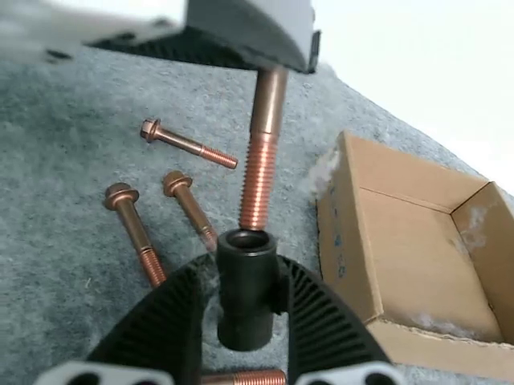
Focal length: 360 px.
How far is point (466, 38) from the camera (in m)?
0.380
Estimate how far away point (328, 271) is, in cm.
23.6
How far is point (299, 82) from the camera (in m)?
0.427
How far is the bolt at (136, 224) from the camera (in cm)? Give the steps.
Physical span ≈ 6.1 cm
Edges: (112, 184), (162, 267)
Span in pixels = √((162 − 112)² + (267 − 184)²) = 97 px
Distance = focal length × physical span / span in pixels = 360 × 6.1 / 97 = 22.6 cm
